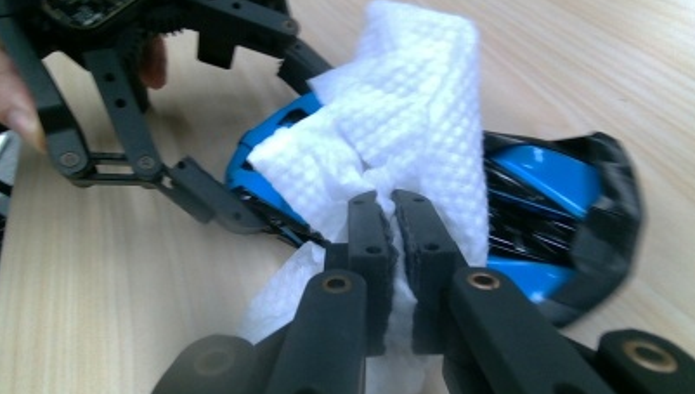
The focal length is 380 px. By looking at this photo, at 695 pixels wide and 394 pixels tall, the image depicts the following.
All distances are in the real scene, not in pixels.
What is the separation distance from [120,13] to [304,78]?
7.3 centimetres

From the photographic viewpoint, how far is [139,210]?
186 mm

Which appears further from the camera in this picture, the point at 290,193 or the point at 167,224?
the point at 167,224

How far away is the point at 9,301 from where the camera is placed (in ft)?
0.560

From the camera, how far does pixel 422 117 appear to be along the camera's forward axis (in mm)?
108

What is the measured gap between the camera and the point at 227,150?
0.651 ft

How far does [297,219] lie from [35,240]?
15.8 cm

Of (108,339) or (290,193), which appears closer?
(290,193)

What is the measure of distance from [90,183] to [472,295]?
0.432 feet

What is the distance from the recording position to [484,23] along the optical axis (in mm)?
214

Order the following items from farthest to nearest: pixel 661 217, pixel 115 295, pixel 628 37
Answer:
pixel 628 37, pixel 115 295, pixel 661 217

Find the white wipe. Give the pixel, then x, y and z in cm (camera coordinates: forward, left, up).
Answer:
(394, 141), at (10.7, -1.3, 1.6)

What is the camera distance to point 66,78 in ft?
0.927

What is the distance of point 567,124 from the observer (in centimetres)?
16.2

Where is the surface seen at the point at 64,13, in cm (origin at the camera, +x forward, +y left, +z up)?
(12.6, 9.4, 6.1)

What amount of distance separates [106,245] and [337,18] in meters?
0.192

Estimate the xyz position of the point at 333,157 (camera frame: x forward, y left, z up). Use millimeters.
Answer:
(109, 4, 11)

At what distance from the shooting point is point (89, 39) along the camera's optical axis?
0.133 metres
